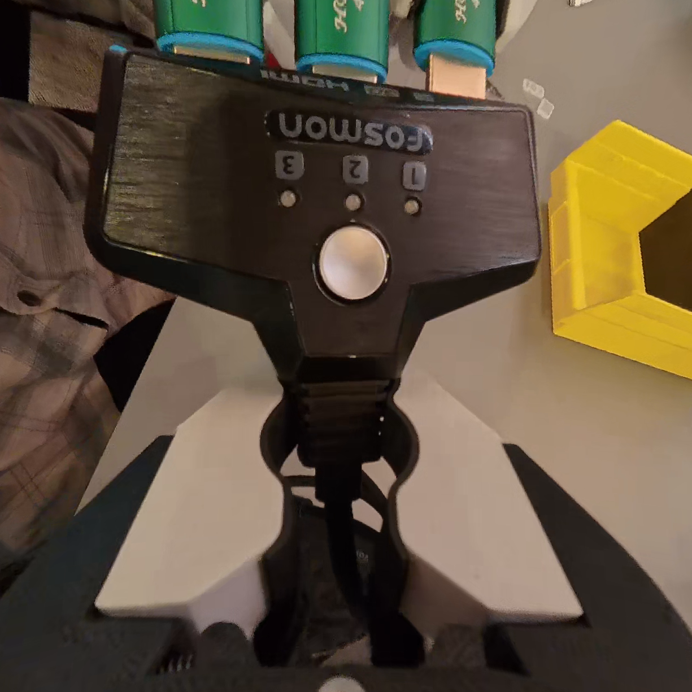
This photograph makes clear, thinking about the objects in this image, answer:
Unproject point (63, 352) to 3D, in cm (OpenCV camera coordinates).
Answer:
(-18.8, 0.7, 30.3)

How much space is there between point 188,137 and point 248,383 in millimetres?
53

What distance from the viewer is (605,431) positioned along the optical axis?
0.46m

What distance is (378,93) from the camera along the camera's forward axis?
0.326 feet

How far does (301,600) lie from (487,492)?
0.25 m

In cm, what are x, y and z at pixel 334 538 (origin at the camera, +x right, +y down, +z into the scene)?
(-0.3, 5.2, 11.5)

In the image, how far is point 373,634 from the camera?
0.355ft

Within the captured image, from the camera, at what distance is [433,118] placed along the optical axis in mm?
102

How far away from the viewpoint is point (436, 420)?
9.9 centimetres

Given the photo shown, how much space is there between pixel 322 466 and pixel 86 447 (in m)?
0.30

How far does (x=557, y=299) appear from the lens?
1.574 ft

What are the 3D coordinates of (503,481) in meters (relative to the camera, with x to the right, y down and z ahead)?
(0.029, 0.026, 0.082)

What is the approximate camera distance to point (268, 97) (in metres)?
0.09

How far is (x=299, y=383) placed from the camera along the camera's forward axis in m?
0.10

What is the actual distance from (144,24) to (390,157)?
0.34 metres

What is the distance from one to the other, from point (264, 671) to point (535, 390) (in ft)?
1.46

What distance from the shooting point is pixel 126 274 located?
8.9 centimetres
